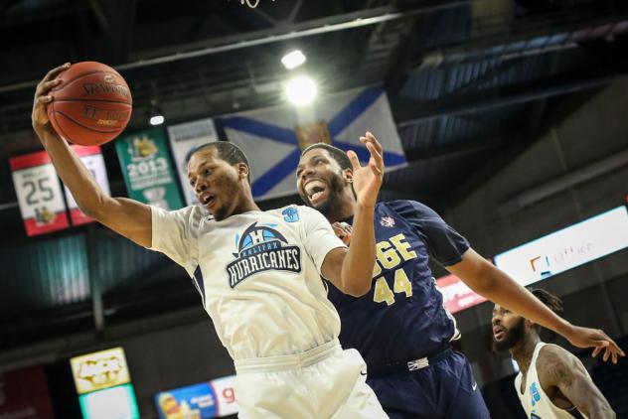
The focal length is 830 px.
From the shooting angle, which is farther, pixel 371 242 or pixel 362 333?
pixel 362 333

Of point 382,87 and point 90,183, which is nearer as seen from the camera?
point 90,183

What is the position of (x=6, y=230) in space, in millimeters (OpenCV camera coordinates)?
(-6005, 417, 16172)

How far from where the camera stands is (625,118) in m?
14.5

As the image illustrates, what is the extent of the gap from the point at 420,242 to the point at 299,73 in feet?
29.1

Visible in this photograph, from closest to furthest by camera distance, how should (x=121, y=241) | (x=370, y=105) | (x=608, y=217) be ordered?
(x=370, y=105)
(x=608, y=217)
(x=121, y=241)

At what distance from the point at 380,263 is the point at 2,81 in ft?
30.5

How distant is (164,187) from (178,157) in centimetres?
50

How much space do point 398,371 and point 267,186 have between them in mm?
8089

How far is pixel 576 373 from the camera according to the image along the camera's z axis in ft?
17.9

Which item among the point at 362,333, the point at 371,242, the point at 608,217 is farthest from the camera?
the point at 608,217

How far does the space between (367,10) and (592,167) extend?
6173mm

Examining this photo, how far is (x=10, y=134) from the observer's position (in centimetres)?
1262

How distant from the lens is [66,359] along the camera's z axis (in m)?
17.6

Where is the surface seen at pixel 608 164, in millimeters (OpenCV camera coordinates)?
(5272, -809, 14820)

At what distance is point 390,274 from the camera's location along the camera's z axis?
4.03 m

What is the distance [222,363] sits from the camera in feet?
64.2

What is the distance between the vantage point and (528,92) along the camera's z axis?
1482cm

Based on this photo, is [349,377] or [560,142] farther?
[560,142]

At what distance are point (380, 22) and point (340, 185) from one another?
8.51 meters

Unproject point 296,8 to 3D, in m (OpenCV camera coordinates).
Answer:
(-0.24, -2.73, 11.26)

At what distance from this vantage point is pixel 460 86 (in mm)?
15719

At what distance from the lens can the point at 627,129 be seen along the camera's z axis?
14.4 metres
